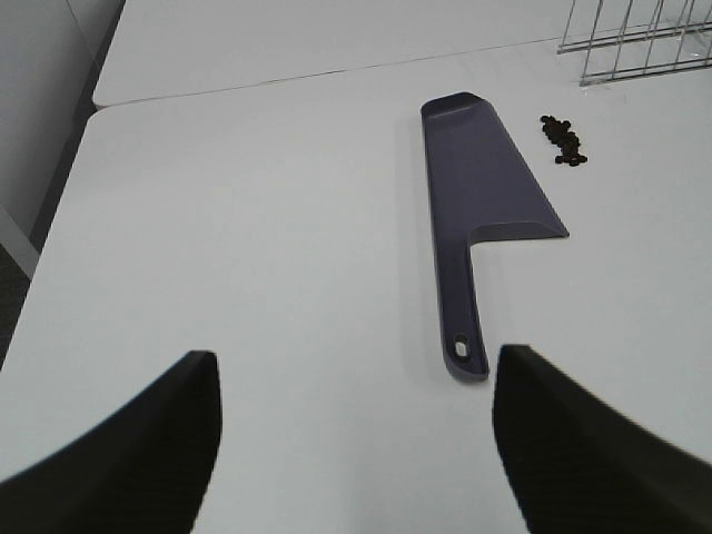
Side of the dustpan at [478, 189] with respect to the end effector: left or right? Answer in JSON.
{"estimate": "right"}
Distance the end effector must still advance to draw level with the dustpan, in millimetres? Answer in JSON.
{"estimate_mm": 377}
